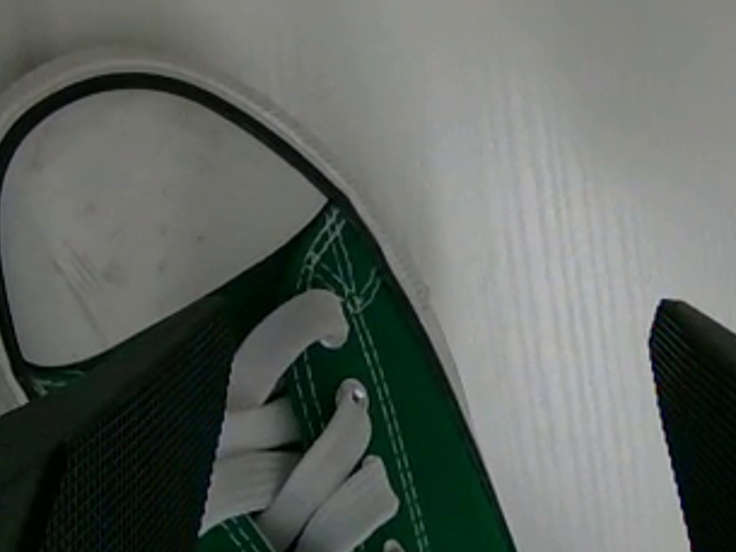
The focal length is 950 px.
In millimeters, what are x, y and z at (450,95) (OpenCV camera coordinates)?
(22, -48, 247)

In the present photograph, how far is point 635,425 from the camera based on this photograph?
0.881 ft

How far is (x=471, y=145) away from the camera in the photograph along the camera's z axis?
0.249 m

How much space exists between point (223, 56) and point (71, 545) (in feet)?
0.530

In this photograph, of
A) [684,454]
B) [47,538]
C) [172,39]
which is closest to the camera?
[47,538]

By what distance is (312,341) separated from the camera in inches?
7.88

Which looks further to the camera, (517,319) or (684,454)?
(517,319)

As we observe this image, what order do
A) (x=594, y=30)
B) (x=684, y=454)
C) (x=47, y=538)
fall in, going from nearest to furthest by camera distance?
(x=47, y=538) < (x=684, y=454) < (x=594, y=30)

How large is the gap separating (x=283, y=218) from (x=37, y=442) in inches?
4.48

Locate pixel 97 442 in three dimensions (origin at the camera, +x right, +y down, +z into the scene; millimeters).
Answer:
(-27, 17, 100)

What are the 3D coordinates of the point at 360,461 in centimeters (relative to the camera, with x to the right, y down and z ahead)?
(-0.1, 3.9, 20.5)

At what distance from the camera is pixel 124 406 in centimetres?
10.7

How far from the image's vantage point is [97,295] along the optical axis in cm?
19.4

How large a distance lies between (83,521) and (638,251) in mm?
198

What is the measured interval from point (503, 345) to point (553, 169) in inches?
1.96

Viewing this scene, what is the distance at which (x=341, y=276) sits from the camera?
0.211m

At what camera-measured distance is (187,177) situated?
0.644 ft

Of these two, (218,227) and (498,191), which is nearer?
(218,227)

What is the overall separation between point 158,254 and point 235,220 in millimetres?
17

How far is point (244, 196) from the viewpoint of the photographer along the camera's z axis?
7.92 inches

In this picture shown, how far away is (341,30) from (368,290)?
70 mm

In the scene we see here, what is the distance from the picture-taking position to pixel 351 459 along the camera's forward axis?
0.648 ft

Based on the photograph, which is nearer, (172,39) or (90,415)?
(90,415)
